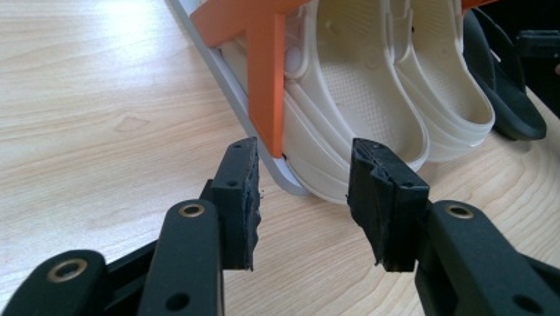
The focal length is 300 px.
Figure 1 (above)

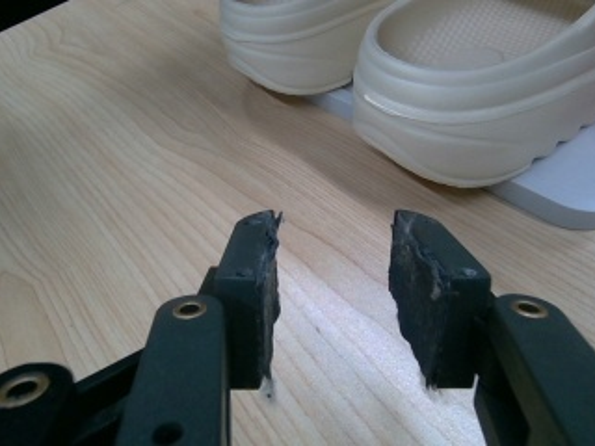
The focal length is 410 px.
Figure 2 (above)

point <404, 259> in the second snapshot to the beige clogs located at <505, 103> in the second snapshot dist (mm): 88
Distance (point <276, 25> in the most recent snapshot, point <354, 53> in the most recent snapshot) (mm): 47
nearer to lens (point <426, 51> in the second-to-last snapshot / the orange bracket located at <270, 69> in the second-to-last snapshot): orange bracket located at <270, 69> in the second-to-last snapshot
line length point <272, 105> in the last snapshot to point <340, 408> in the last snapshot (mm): 184
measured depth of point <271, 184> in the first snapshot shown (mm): 211
